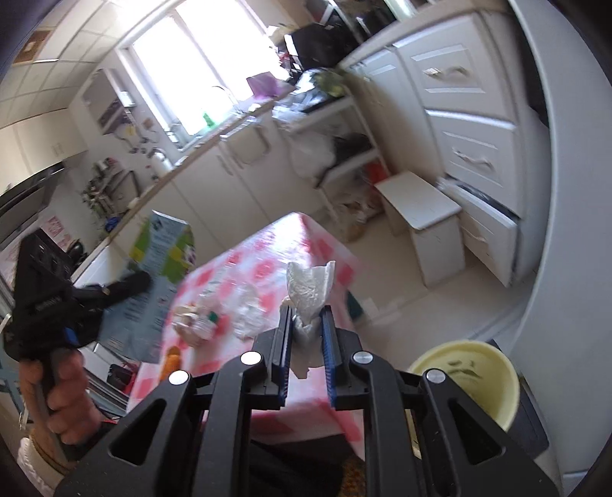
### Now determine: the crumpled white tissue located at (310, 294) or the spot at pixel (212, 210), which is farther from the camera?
The spot at pixel (212, 210).

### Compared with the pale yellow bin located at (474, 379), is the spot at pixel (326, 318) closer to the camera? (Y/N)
Y.

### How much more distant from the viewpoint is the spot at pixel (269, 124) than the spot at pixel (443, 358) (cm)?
72.0 cm.

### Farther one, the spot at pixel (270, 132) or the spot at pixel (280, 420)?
The spot at pixel (270, 132).

